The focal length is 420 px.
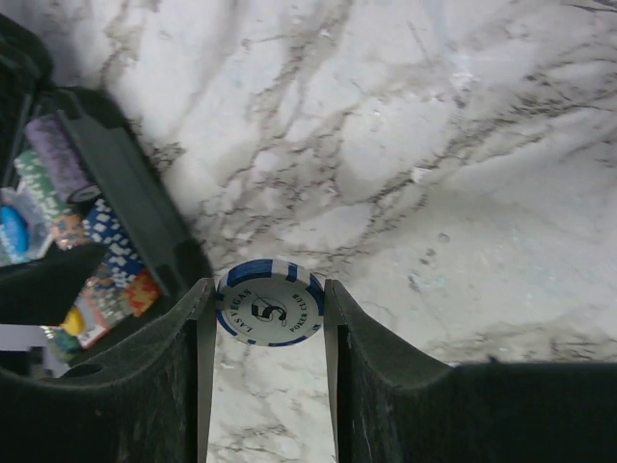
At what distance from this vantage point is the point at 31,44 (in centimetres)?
32.5

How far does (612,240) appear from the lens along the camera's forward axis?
0.606 ft

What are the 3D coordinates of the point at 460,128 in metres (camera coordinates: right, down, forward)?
(0.073, -0.049, 0.204)

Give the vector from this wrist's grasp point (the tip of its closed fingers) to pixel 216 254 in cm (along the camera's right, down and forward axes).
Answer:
(-6.6, -0.1, 20.1)

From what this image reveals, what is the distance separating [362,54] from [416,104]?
40mm

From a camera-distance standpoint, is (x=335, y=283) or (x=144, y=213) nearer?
(x=335, y=283)

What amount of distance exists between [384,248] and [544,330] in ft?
0.302

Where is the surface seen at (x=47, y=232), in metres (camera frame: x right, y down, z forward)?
(-0.260, 0.001, 0.403)

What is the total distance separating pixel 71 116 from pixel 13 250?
23.5cm

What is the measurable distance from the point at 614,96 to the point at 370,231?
0.131 metres

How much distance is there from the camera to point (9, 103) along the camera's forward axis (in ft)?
1.199

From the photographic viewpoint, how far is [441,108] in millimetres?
206

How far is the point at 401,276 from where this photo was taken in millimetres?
252

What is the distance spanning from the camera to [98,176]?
318 millimetres

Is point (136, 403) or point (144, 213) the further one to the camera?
point (144, 213)

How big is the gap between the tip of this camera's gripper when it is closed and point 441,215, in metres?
0.116

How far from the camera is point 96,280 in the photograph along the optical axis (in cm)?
35.6

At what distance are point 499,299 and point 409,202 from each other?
69mm

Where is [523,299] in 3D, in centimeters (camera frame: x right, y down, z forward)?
(10.9, 3.4, 21.5)

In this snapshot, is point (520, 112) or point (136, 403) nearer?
point (136, 403)

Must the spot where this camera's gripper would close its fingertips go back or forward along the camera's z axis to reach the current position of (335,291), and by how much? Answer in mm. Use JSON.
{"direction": "back", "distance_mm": 22}

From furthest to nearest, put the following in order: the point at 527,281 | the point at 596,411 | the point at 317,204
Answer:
the point at 317,204 > the point at 527,281 > the point at 596,411

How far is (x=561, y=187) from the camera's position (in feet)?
0.620

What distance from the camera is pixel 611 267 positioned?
0.188 meters

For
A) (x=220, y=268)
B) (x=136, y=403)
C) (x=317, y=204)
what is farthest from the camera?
(x=220, y=268)

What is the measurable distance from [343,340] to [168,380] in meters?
0.037

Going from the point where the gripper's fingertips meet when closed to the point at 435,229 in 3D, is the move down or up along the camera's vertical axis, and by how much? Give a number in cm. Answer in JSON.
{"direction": "up", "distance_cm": 2.1}
